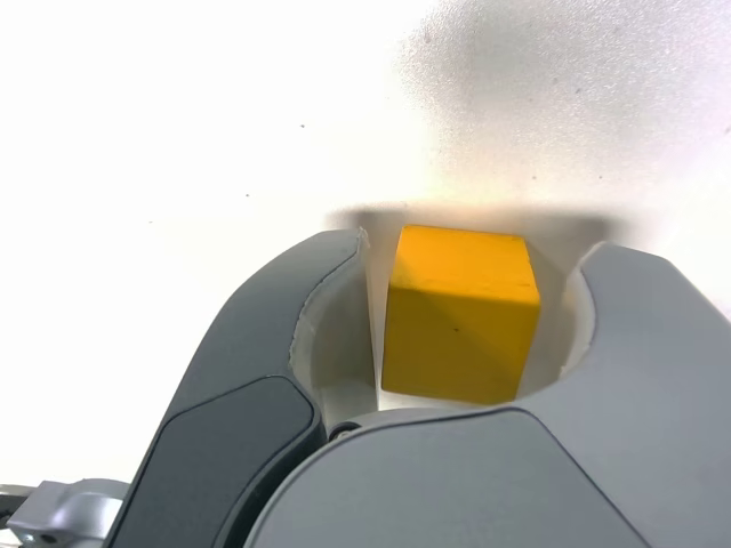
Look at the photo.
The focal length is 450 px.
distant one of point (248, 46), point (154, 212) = point (154, 212)
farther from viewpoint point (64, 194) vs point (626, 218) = point (64, 194)
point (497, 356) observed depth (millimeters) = 127
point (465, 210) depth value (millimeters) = 148
